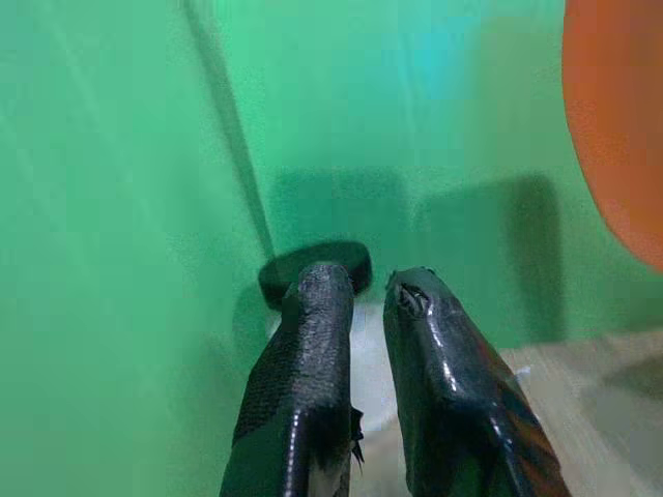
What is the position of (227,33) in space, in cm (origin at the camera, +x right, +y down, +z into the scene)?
(-10.4, -20.5, 40.1)

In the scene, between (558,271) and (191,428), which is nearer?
(191,428)

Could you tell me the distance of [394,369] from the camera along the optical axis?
0.08m

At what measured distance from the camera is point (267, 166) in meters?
0.43

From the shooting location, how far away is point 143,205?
1.020 feet

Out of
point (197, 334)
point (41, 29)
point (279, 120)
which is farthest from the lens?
point (279, 120)

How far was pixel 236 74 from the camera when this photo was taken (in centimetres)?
41.0

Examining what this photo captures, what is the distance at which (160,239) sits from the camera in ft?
1.05

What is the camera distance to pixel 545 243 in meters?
0.41

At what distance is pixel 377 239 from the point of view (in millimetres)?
429

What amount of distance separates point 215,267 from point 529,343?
0.33m

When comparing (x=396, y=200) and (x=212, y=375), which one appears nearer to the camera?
(x=212, y=375)

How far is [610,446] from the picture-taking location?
0.31m

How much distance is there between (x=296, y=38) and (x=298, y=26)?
0.035ft

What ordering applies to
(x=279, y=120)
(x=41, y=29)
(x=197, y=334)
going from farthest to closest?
1. (x=279, y=120)
2. (x=197, y=334)
3. (x=41, y=29)

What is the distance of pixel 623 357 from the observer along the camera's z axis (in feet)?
1.31

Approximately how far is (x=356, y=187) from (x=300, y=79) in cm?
11.5

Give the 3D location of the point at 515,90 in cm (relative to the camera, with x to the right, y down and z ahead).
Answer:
(15.9, -14.0, 37.3)

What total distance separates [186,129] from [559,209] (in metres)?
0.35

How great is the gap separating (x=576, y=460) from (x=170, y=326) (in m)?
0.31

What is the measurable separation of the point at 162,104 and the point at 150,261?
0.470 feet

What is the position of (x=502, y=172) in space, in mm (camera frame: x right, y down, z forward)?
(156, -71, 395)
